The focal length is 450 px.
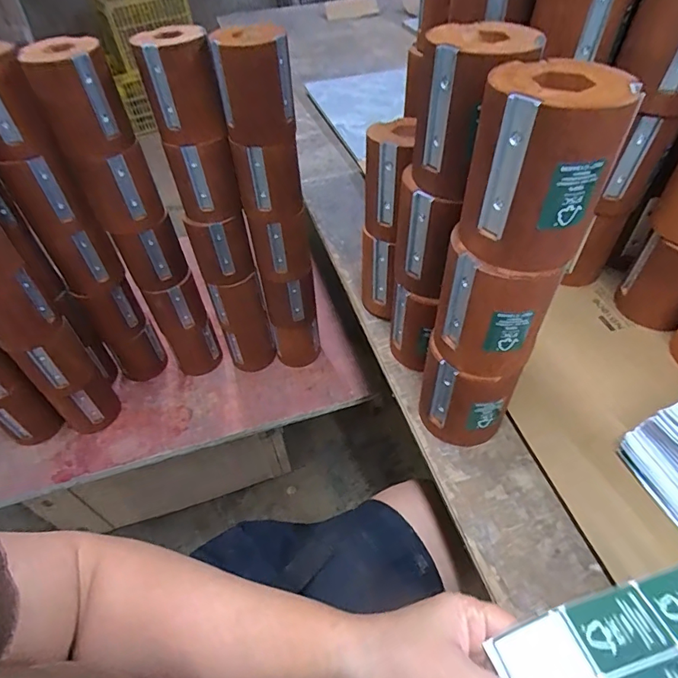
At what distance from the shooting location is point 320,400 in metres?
0.736

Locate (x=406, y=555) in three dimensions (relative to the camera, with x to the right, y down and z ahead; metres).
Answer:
(0.065, 0.209, 0.437)

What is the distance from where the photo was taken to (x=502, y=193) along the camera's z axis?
0.270 meters

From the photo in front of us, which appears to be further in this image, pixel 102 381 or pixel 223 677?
pixel 102 381

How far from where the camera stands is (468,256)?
1.009 ft

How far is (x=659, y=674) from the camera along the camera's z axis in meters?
0.223

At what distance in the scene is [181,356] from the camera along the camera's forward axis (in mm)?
777

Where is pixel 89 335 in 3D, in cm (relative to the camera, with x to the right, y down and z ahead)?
(-38.8, -0.5, 70.5)

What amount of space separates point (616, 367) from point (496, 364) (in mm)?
199

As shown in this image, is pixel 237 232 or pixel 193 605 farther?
pixel 237 232

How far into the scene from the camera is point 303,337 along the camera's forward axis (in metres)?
0.774

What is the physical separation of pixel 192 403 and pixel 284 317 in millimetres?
209

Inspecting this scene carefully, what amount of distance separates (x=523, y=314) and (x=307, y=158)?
64.4cm

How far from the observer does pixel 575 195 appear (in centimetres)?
25.4

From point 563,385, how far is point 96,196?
0.564 metres

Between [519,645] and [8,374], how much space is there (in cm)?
68.4

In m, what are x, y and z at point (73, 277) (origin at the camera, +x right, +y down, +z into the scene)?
(-0.375, -0.087, 0.641)

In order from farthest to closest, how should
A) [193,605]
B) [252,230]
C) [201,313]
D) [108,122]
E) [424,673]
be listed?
1. [201,313]
2. [252,230]
3. [108,122]
4. [193,605]
5. [424,673]

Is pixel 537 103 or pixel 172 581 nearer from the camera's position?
pixel 537 103

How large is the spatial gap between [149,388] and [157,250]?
28.8 cm

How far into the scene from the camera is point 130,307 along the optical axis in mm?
704

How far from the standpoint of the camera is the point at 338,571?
42.3 centimetres

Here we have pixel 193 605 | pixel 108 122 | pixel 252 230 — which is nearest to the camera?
pixel 193 605
